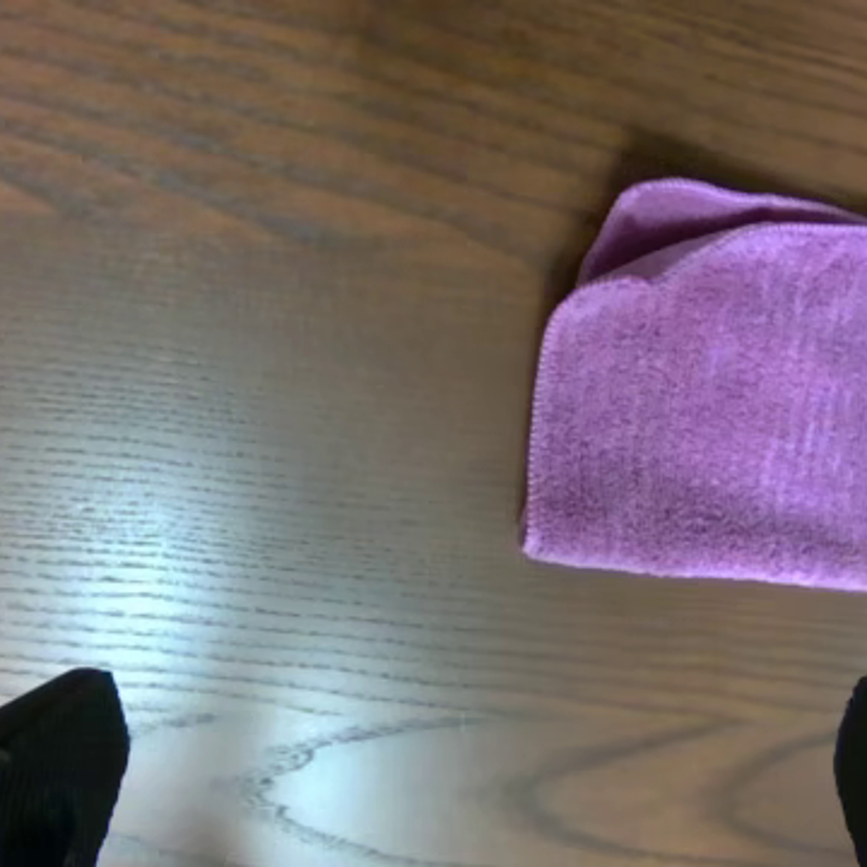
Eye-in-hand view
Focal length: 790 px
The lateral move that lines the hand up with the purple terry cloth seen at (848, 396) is 15.0cm to the right.
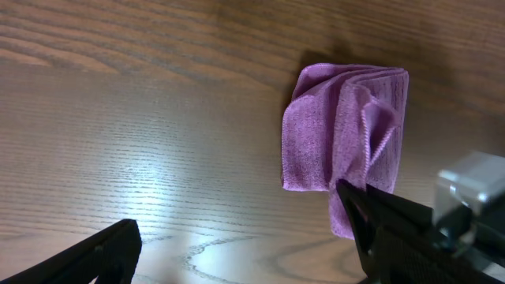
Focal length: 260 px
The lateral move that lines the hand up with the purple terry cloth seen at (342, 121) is 8.1cm to the right.
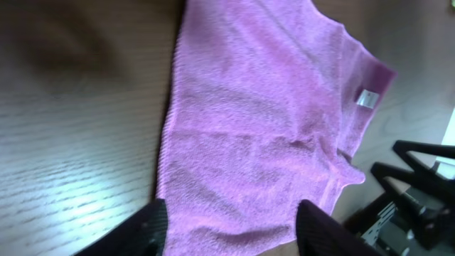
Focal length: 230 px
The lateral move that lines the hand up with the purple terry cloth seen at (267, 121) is 3.6cm to the right.
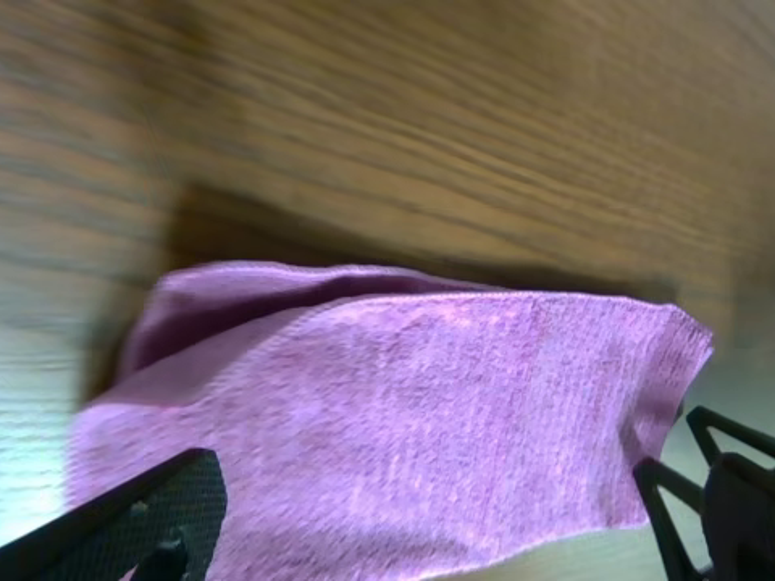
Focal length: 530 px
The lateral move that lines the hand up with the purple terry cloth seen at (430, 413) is 1.1cm to the left.
